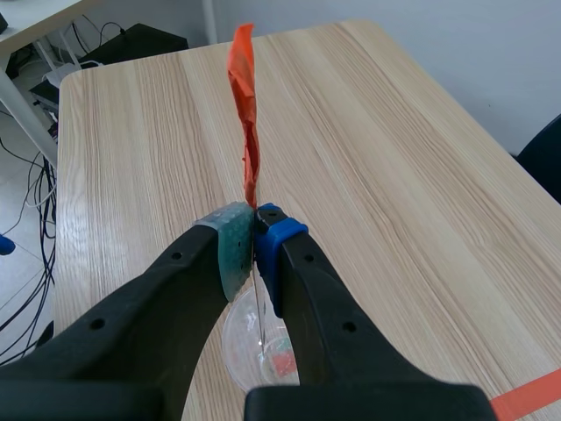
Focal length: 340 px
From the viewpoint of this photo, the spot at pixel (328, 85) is 56.7 centimetres away.
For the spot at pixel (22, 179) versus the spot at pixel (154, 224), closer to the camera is the spot at pixel (154, 224).
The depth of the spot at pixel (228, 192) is 44.0 centimetres.
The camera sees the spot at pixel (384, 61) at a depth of 60.6 centimetres.
